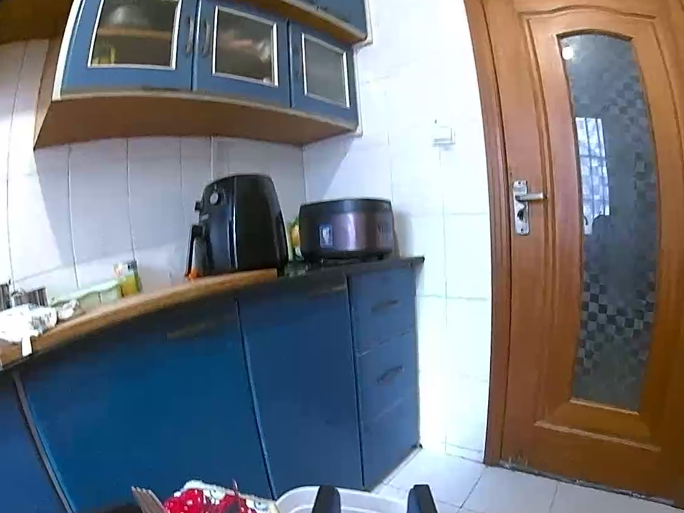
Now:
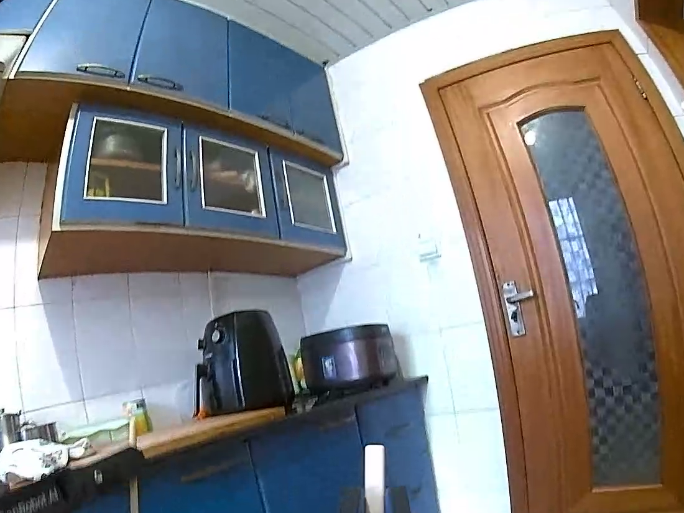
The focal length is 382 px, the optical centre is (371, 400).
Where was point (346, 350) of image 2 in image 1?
[345, 221]
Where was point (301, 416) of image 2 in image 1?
[293, 281]
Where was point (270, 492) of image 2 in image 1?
[254, 352]
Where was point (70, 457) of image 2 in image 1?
[59, 318]
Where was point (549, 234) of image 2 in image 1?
[571, 146]
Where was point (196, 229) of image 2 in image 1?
[203, 94]
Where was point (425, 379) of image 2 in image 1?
[420, 260]
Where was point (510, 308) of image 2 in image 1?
[518, 205]
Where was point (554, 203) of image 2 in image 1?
[581, 119]
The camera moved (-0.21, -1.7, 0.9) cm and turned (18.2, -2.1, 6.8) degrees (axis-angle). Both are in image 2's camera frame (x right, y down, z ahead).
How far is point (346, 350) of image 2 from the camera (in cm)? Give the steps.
Match in image 1: (345, 221)
Lens distortion: too large to triangulate
Estimated depth ≈ 117.8 cm
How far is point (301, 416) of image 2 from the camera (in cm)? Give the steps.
Match in image 1: (293, 281)
Lens distortion: small
Corrected for the turn = (293, 281) rotated by (-18.2, 2.1, -6.8) degrees = (305, 415)
Parallax in x = 305 - 301 = 4 px, too small to triangulate
Estimated depth ≈ 85.9 cm
